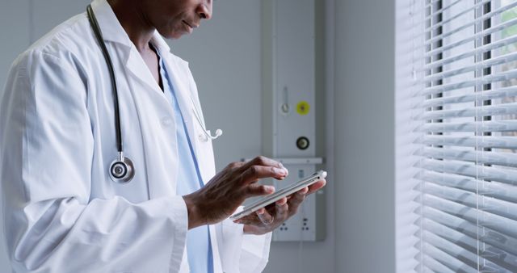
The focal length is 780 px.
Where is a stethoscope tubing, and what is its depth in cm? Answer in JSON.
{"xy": [112, 74], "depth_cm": 149.8}
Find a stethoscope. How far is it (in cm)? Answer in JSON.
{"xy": [122, 161], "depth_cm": 146.2}
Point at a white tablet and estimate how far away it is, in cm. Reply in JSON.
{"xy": [279, 195], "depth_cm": 146.9}
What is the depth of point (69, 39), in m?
1.453
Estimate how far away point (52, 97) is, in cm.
136.3
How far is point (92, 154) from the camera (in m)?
1.420
